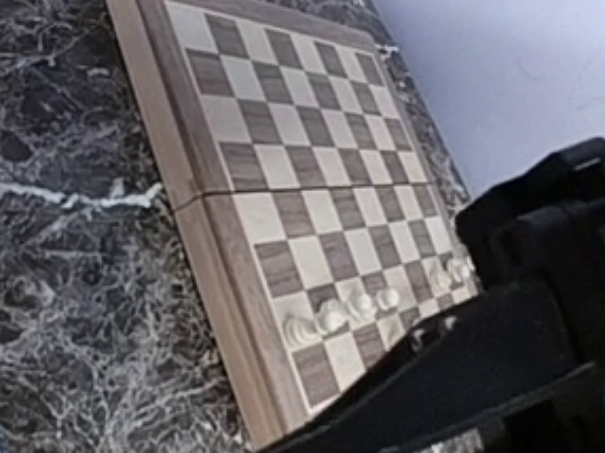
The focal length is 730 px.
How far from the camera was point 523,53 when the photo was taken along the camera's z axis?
746mm

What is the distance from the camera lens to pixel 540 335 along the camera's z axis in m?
0.128

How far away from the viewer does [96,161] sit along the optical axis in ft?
1.132

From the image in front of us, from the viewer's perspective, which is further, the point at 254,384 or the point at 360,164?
the point at 360,164

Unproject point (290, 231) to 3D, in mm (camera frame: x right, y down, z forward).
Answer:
(-7, 3, 408)

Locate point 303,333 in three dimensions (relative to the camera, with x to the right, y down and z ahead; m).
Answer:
(0.001, 0.054, 0.367)

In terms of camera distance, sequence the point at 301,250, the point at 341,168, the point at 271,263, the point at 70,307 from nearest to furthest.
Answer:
the point at 70,307 → the point at 271,263 → the point at 301,250 → the point at 341,168

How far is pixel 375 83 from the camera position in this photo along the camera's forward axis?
587 mm

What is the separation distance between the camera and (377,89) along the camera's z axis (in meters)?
0.583

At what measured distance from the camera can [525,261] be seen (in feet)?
0.447

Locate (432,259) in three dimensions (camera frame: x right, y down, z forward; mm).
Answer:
(98, 25, 541)

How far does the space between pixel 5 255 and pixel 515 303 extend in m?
0.223

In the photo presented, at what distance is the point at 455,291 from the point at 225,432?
0.265 m

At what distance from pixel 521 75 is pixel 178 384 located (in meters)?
0.565

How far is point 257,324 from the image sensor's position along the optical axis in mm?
355

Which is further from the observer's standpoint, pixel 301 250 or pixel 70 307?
pixel 301 250

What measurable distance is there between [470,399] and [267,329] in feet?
0.775

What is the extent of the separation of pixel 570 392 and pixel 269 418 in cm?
23.7

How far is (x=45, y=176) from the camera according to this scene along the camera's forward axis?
317 millimetres

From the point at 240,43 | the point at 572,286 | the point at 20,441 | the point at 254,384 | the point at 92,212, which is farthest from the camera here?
the point at 240,43

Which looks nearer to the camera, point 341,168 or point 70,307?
point 70,307

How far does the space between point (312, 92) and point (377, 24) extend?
0.873 feet

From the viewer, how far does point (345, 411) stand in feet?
0.442
